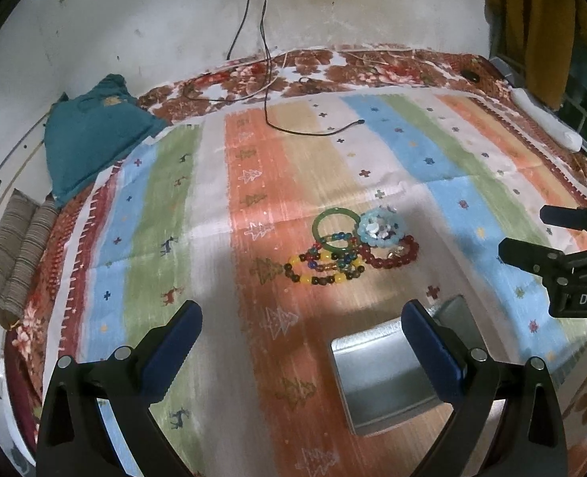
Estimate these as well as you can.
Prompt: Taking 6 in as the threshold, is the point at [485, 192] beyond it from the camera? Answer yes or no.
Response: yes

Prompt: Say the depth of the point at [364, 44]. (Unit: inches)
Response: The distance between the lens and the point at [364, 44] is 29.3 in.

Prompt: Depth order question: does the point at [178, 426] come after the point at [277, 148] going away from the camera? Answer yes or no.
Response: no

Prompt: Is the point at [355, 424] nearer the camera than the point at [329, 90], or is it the reverse?
Response: Of the point at [355, 424] and the point at [329, 90], the shallower in depth is the point at [355, 424].

Prompt: What's the z-distance of the point at [404, 424] from the camera in inches?
Response: In camera coordinates, the point at [404, 424] has a depth of 6.9 in.

Prompt: How much is the distance from the point at [329, 90] to the point at [355, 424] in inches?
Response: The 3D distance between the point at [329, 90] and the point at [355, 424] comes to 30.2 in.

Prompt: How far is the point at [364, 44] located from the point at [485, 192] in inches?
Response: In the real scene, the point at [364, 44] and the point at [485, 192] are separated by 32.5 in, point to point.

